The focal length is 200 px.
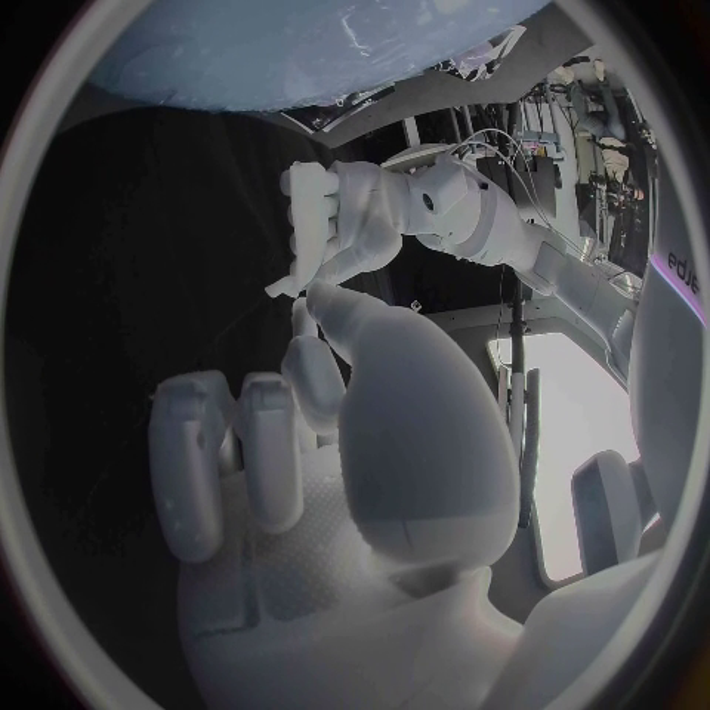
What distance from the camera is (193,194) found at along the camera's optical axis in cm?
38.6

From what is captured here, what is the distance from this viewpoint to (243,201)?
1.828ft

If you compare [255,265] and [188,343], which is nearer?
[188,343]

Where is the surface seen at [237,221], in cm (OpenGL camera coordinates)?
(-37.2, 35.3, -54.1)

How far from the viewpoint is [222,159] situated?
1.502ft

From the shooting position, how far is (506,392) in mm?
497

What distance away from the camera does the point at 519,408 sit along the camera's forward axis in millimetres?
448

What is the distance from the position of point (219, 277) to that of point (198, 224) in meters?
0.143

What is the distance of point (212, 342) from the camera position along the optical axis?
0.465 m

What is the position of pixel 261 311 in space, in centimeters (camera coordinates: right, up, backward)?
(-30.7, 11.9, -64.5)

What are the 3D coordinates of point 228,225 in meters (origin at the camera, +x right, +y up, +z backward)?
(-0.383, 0.326, -0.510)

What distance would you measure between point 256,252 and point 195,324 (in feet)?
1.034

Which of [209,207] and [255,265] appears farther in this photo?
[255,265]

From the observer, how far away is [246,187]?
0.565 metres

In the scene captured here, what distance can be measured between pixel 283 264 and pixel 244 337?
310 millimetres

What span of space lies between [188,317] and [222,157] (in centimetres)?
45.7

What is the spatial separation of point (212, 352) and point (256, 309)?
0.682 feet

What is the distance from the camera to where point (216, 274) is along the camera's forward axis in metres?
0.481

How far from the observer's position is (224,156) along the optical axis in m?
0.462

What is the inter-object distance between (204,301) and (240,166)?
0.438m
